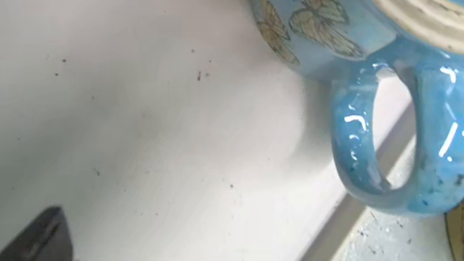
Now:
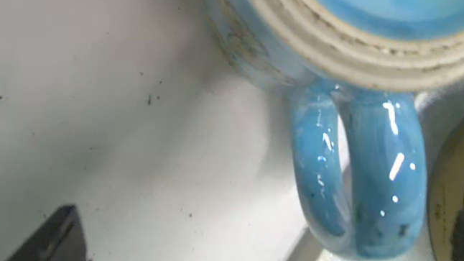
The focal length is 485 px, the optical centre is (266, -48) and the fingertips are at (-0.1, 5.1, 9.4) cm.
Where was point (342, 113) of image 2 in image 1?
[405, 78]
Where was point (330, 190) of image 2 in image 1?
[364, 164]
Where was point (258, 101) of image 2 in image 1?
[297, 87]
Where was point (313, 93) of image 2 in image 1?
[374, 64]
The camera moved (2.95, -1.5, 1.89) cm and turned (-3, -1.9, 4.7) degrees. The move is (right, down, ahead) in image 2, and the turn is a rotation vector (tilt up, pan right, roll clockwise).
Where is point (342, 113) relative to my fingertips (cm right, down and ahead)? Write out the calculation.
In image 1: (405, 78)
Lens distortion: small
Corrected for the turn = (405, 78) rotated by (3, 1.9, -4.7) degrees = (430, 40)
Parallax in x = 430 - 342 = 88 px
Pixels from centre = 430 - 266 = 164 px
Depth = (focal length * move right - pixels from centre * move ahead) / parallax = (485 * 2.95 - 164 * 1.89) / 88 = (1430.75 - 309.96) / 88 = 1120.79 / 88 = 12.7 cm
Right of the camera ≈ 2.0 cm
Down from the camera ≈ 4.0 cm
From the fingertips = (right, down, depth) - fingertips = (2.0, 4.0, 12.7) - (-0.1, 5.1, 9.4) = (2.1, -1.1, 3.3) cm
Between the fingers? no
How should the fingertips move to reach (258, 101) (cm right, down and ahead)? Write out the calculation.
In image 1: (297, 87)
Lens distortion: small
Corrected for the turn = (297, 87) rotated by (3, 1.9, -4.7) degrees = (322, 57)
Parallax in x = 322 - 258 = 64 px
Pixels from centre = 322 - 266 = 56 px
Depth = (focal length * move right - pixels from centre * move ahead) / parallax = (485 * 2.95 - 56 * 1.89) / 64 = (1430.75 - 105.84) / 64 = 1324.91 / 64 = 20.7 cm
Right of the camera ≈ -0.3 cm
Down from the camera ≈ 5.9 cm
From the fingertips = (right, down, depth) - fingertips = (-0.3, 5.9, 20.7) - (-0.1, 5.1, 9.4) = (-0.2, 0.8, 11.3) cm
Between the fingers? no
